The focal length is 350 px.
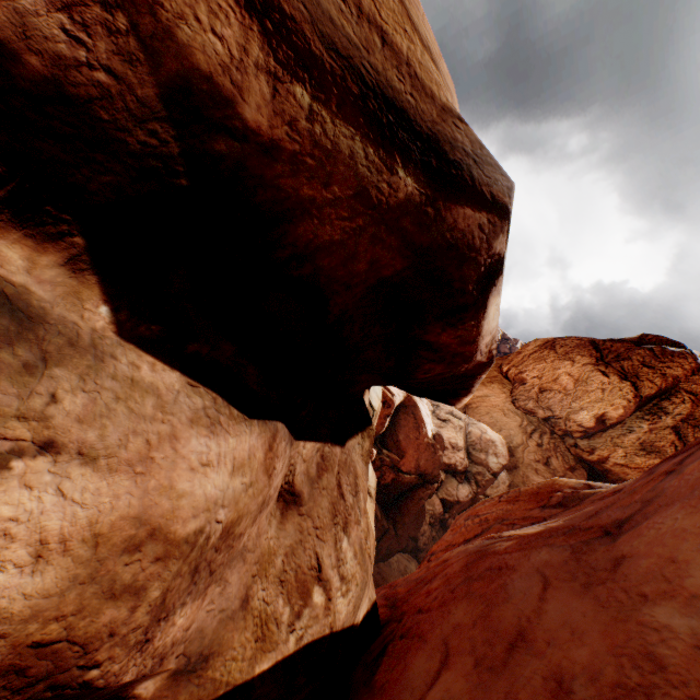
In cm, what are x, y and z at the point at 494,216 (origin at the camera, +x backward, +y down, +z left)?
(-308, -118, -127)

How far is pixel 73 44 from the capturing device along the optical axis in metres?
1.31

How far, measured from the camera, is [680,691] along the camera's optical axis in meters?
2.23

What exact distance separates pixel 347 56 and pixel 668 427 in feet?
129

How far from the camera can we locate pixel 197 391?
2.42 m

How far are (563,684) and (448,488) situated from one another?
32.9 meters

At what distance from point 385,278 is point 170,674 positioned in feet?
10.8

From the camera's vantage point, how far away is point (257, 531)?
340 centimetres

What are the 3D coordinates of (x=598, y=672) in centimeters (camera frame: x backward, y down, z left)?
(-258, 237, -183)

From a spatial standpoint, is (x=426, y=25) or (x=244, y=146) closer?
(x=244, y=146)

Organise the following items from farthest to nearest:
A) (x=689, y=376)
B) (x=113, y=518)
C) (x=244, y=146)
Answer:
(x=689, y=376), (x=244, y=146), (x=113, y=518)

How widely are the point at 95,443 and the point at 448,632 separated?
4369 millimetres

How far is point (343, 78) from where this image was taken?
2.16m

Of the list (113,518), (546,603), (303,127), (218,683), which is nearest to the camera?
(113,518)

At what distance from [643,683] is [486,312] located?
296 centimetres

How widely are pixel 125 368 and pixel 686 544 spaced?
4874mm

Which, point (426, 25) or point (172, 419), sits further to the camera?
point (426, 25)

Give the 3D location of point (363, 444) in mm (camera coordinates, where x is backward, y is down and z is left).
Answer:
(-5789, 1565, -226)

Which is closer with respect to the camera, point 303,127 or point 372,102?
point 303,127

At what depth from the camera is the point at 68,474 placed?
1.61 meters

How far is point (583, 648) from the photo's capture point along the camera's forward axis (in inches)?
110

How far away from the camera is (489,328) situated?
12.4ft

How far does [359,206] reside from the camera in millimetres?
2441
